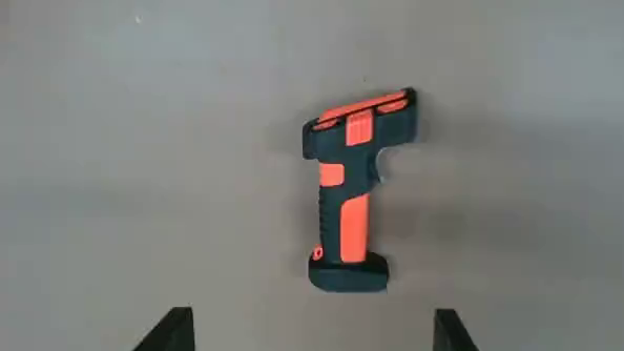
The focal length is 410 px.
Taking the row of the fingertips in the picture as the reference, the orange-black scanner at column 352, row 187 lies above it.
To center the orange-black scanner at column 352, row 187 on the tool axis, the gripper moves 0.7 inches right and 0.8 inches up.
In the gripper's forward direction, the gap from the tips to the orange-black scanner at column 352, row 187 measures 7.9 inches.
